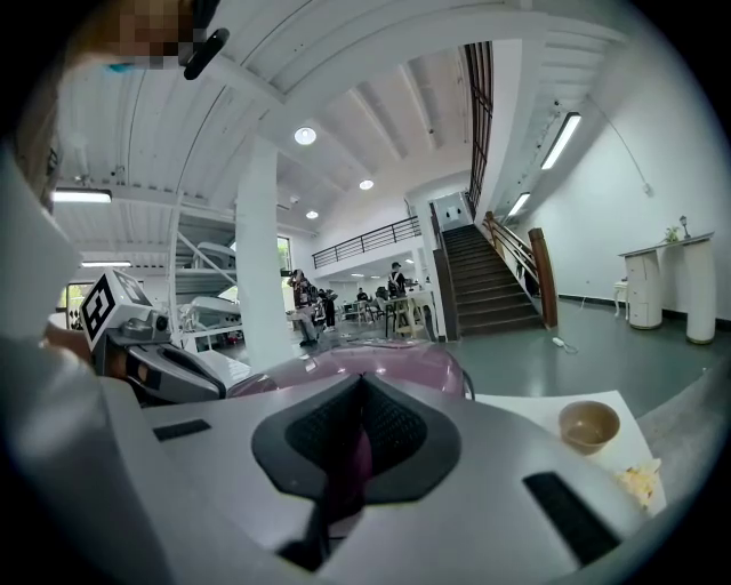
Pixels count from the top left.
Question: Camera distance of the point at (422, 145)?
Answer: Estimated at 5.56 meters.

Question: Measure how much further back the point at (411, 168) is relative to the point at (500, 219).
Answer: The point at (411, 168) sits 2.41 meters further back.

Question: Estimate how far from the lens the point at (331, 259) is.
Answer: Looks like 7.98 meters.

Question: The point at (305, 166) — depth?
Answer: Estimated at 5.26 meters.

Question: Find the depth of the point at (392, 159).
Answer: The camera is 6.27 meters from the point at (392, 159).

